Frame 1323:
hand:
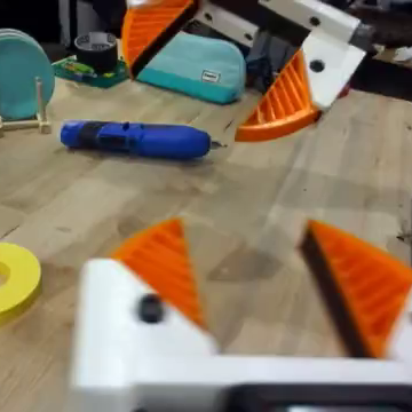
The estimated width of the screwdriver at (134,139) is 4 centimetres.
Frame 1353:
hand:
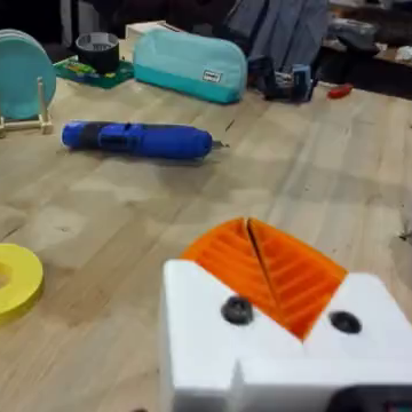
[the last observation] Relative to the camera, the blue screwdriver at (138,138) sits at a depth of 56 centimetres.
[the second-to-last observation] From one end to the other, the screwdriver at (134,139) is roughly 20 centimetres.
